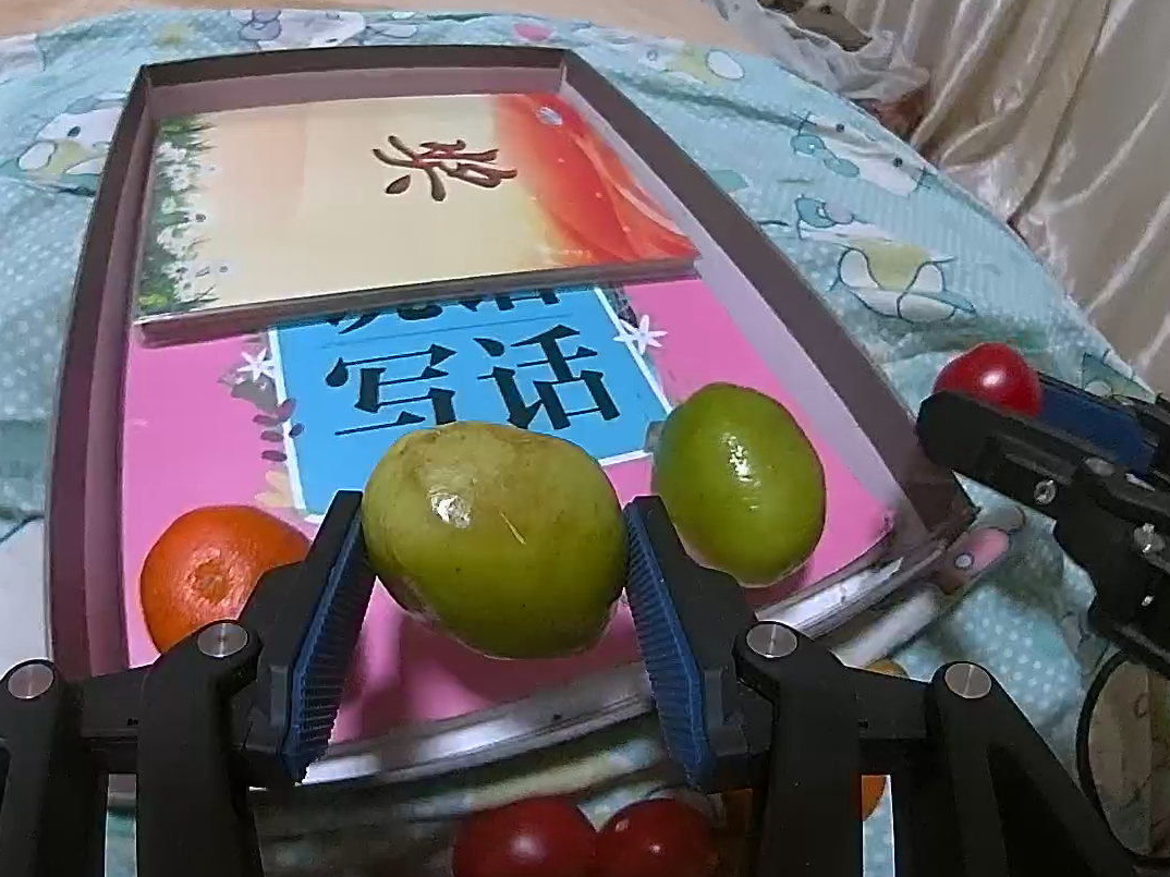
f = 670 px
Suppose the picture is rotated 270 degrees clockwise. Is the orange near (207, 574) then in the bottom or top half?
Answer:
bottom
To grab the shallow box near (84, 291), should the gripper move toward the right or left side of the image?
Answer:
left
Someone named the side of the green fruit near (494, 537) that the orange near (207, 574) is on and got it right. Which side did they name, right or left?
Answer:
left
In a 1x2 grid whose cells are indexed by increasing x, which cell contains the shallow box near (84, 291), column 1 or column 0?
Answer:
column 0
